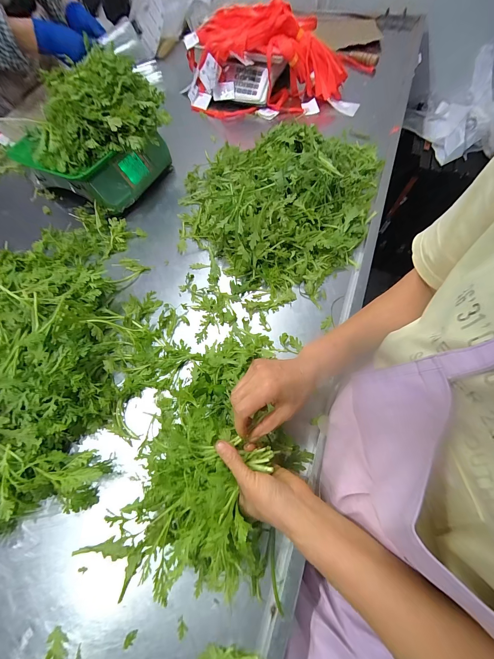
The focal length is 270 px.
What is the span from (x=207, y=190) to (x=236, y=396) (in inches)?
19.61

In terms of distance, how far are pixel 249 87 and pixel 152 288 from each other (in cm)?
65.6

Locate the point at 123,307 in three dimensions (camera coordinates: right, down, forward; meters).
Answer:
(-0.232, -0.042, 0.501)

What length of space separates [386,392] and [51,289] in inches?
20.67

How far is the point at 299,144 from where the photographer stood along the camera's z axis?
21.94 inches

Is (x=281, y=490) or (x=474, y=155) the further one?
(x=474, y=155)

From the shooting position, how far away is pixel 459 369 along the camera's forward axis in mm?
165

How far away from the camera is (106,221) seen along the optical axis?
1.902 ft

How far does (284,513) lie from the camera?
26.1cm

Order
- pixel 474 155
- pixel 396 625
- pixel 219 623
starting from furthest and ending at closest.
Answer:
pixel 474 155 → pixel 219 623 → pixel 396 625

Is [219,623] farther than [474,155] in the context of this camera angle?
No

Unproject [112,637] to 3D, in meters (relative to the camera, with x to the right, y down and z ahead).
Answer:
(-0.160, 0.365, 0.317)

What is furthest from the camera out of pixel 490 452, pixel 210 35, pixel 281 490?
pixel 210 35

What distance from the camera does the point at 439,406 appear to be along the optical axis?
17.1cm

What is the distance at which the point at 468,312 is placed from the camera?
0.182 meters

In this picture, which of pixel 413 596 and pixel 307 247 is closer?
pixel 413 596

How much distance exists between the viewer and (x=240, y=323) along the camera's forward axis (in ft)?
1.591

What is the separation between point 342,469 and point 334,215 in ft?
1.520

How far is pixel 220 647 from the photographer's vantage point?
1.010ft

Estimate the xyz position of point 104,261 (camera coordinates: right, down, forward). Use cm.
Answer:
(-29.6, -14.2, 55.6)

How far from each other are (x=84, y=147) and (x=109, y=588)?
2.297 ft

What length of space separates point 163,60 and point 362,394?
1.090 m

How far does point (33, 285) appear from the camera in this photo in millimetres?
460
